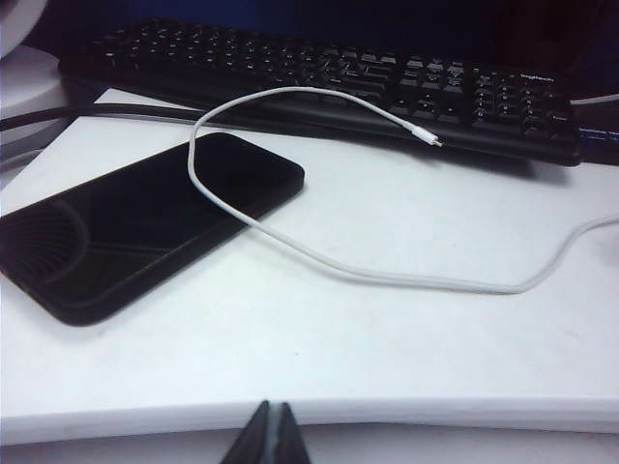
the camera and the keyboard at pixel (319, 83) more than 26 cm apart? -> yes
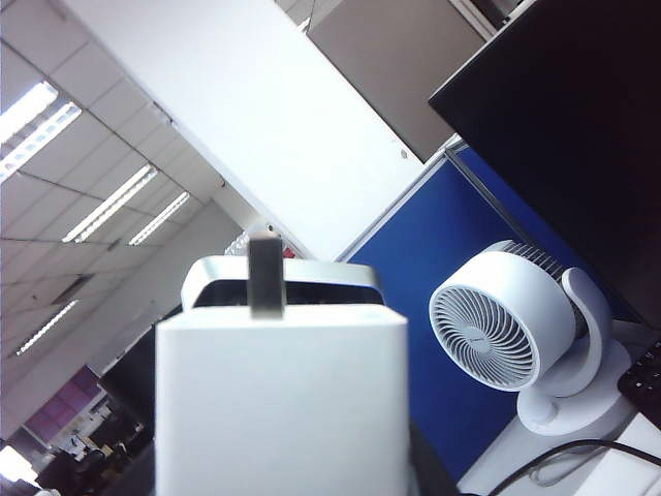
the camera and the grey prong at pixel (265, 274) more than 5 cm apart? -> yes
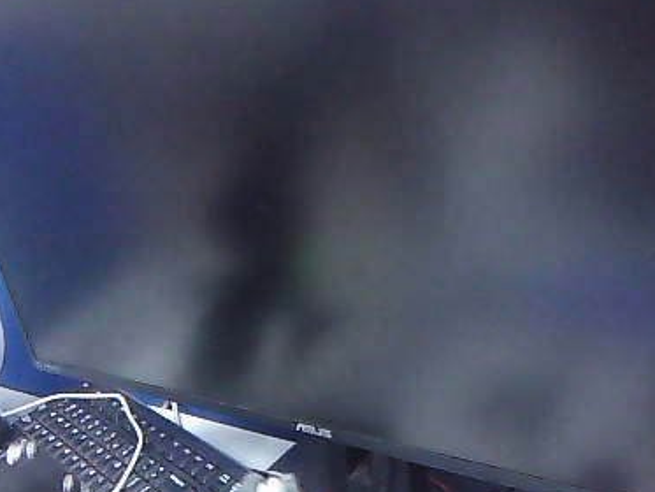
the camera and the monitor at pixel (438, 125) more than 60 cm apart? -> no
